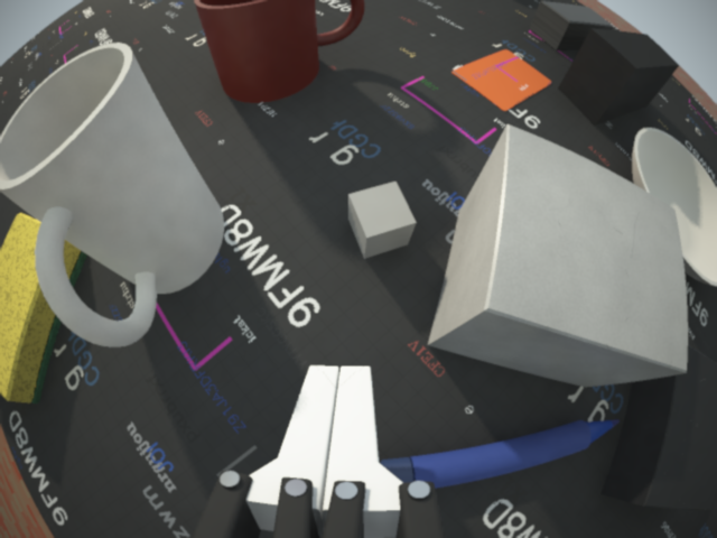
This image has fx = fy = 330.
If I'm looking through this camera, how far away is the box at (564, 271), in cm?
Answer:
That's 8.9 centimeters.
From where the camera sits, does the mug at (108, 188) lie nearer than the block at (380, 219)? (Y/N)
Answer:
Y
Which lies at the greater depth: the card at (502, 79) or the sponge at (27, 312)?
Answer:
The card is the farther one.
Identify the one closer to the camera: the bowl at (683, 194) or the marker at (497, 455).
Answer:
The marker is nearer.
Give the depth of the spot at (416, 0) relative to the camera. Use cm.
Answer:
Roughly 27.1 centimeters.
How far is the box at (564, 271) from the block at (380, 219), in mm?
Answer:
I get 81 millimeters.
